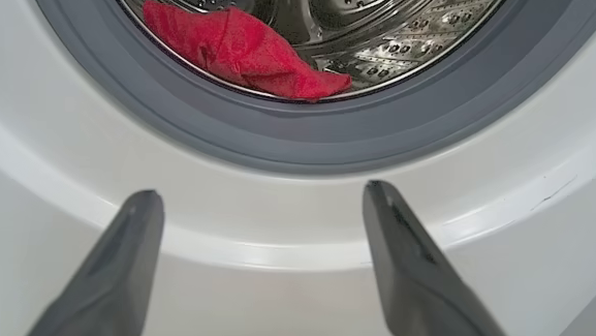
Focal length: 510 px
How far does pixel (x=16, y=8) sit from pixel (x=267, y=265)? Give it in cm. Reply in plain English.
22.5 cm
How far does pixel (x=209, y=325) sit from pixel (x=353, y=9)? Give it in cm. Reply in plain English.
38.1 cm
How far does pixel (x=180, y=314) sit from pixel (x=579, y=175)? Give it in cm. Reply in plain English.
29.4 cm
